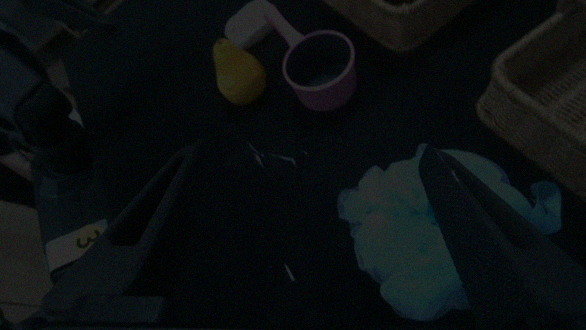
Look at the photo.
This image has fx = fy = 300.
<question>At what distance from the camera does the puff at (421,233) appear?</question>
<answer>21.5 centimeters</answer>
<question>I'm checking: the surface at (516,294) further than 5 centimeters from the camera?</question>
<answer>Yes</answer>
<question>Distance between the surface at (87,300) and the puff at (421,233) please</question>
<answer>20.6 centimeters</answer>
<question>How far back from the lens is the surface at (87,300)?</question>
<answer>6.5 centimeters</answer>
